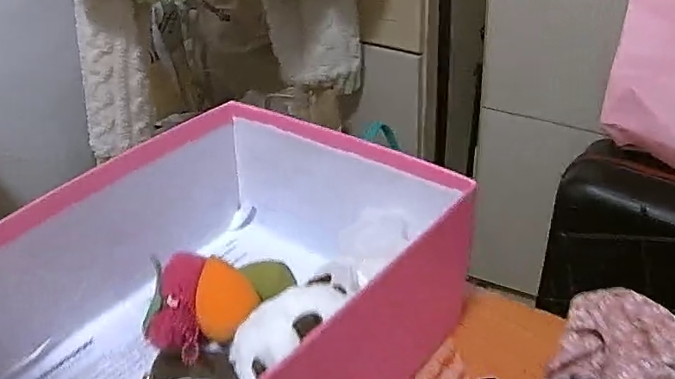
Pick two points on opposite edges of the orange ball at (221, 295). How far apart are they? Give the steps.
Real size ≈ 4.1 cm
Edge pixels: (199, 326), (239, 272)
Apparent size = √((239 - 199)² + (326 - 272)²) = 67 px
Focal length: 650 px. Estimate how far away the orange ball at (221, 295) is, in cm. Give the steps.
Distance from the camera = focal length · real size / apparent size = 650 · 4.1 / 67 = 39.8 cm
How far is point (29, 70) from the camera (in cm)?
141.0
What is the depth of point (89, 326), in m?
0.42
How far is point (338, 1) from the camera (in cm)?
121.0
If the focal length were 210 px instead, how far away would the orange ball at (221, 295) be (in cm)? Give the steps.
Distance from the camera = focal length · real size / apparent size = 210 · 4.1 / 67 = 12.9 cm
